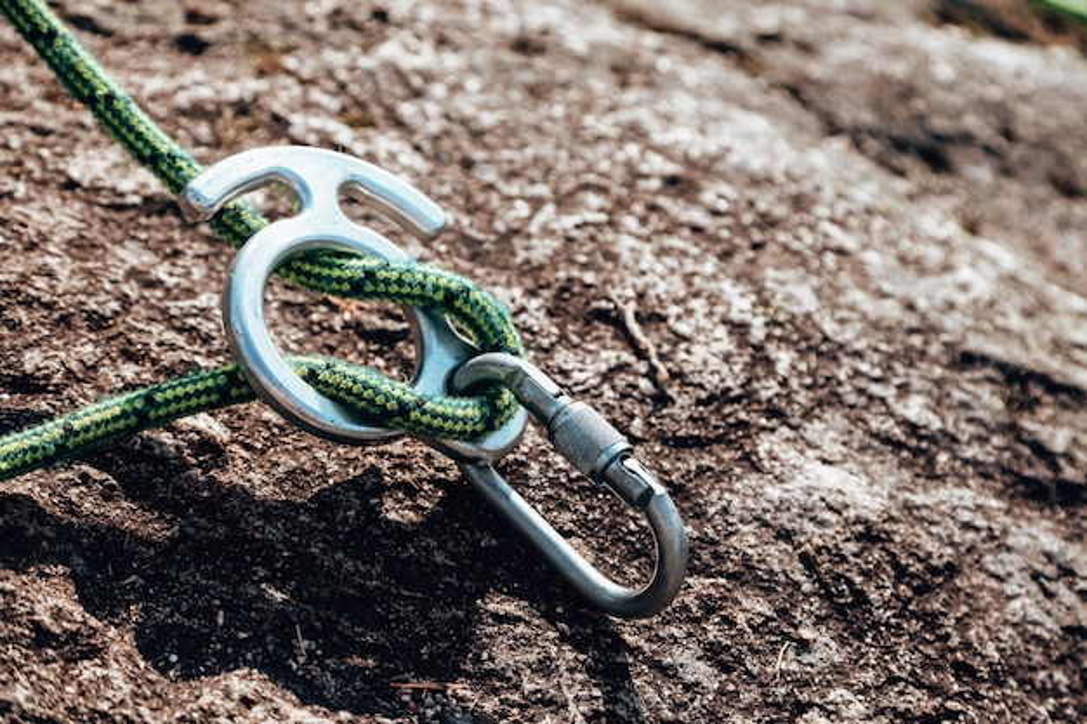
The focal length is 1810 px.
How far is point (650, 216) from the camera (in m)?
0.729
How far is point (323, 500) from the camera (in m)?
0.606
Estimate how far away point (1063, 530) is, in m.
0.680
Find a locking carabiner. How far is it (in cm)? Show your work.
Location: (598, 467)
Edges: (483, 356), (667, 603)
Size in the image = √((667 − 483)² + (603 − 356)²) = 308 px
True size ≈ 9.7 cm
Depth = focal length × true size ÷ size in the image = 1810 × 9.7 ÷ 308 = 57.0 cm
